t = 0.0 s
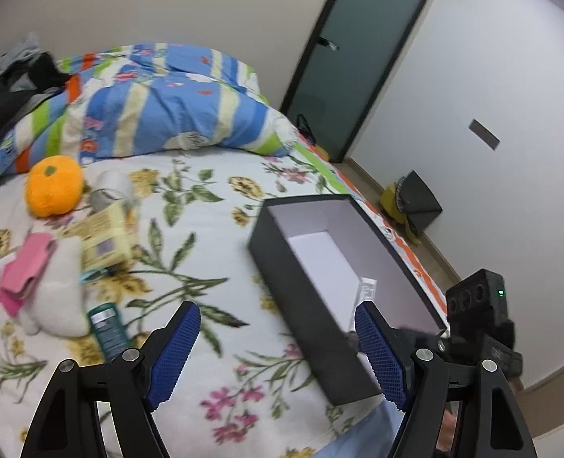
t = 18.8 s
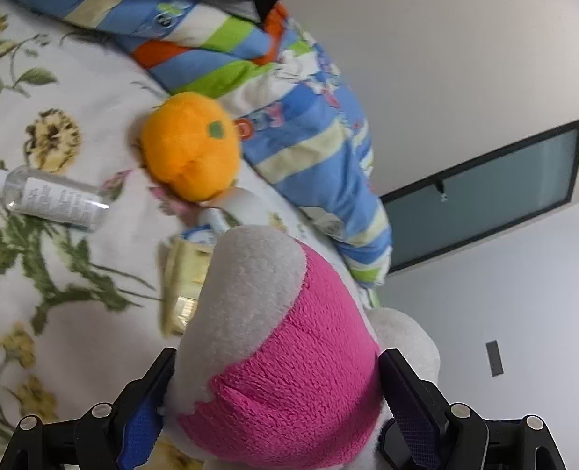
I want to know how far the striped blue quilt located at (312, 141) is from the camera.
509 mm.

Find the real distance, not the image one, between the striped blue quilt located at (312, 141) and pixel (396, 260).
1833 mm.

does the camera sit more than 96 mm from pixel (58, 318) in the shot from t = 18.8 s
Yes.

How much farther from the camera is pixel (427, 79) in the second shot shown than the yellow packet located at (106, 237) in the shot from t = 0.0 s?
682 mm.

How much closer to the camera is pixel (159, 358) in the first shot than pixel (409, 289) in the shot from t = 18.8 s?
2096 mm.

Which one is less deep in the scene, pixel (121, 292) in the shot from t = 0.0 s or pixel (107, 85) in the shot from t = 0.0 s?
Pixel (121, 292) in the shot from t = 0.0 s.

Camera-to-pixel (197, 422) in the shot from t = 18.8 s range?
71 mm.

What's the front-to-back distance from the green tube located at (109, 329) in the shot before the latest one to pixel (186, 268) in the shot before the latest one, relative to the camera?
132 mm.

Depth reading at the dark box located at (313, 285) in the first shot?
301 mm.

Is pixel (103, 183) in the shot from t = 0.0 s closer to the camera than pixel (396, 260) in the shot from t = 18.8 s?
Yes.

